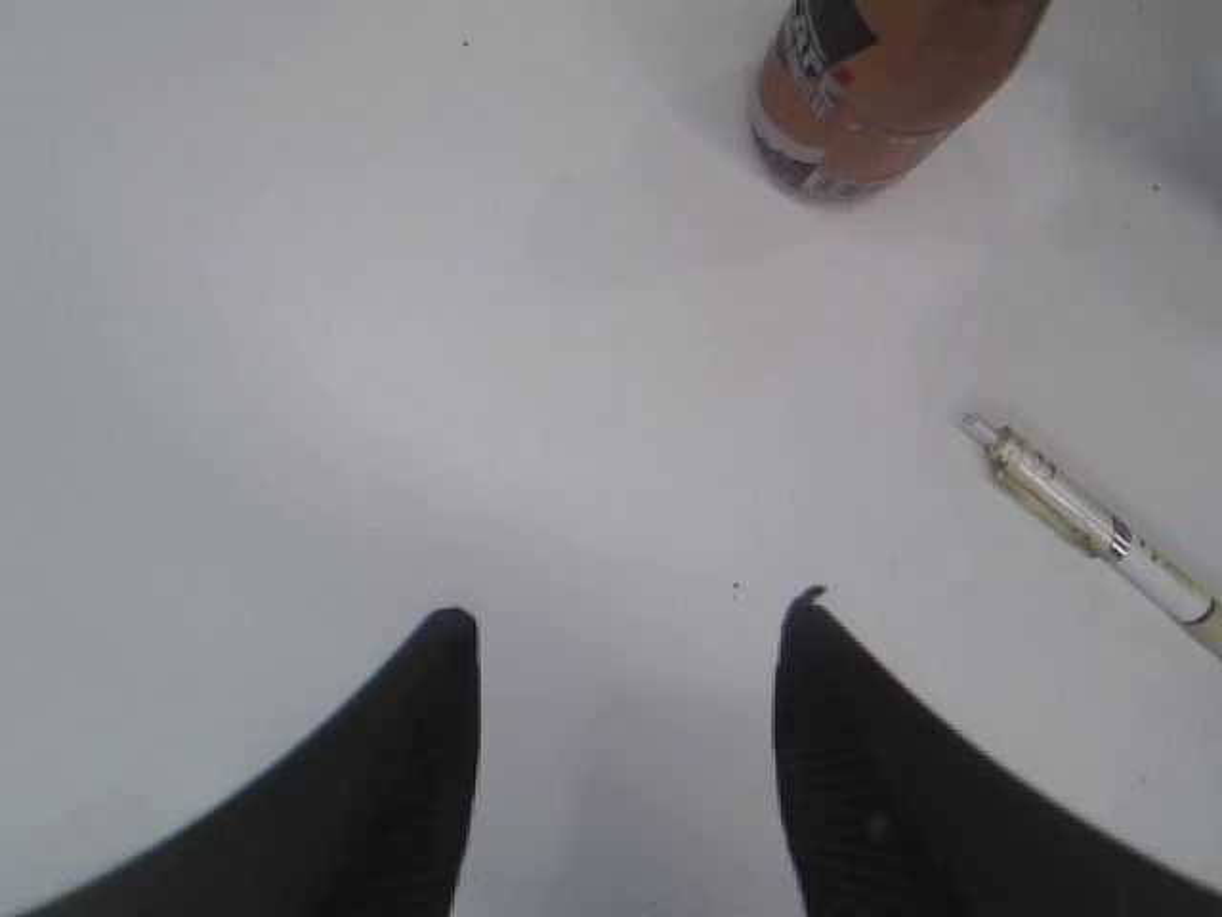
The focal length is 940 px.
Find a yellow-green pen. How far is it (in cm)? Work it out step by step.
Location: (1093, 533)
Opposite edges: (1081, 552), (1113, 512)
Size in pixels = sqrt((1113 - 1081)^2 + (552 - 512)^2) = 51 px
Real size ≈ 1.6 cm
Distance from the camera = focal length * real size / size in pixels = 940 * 1.6 / 51 = 29.5 cm
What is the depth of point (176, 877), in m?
0.07
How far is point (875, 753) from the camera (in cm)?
8.4
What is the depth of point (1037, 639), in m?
0.30
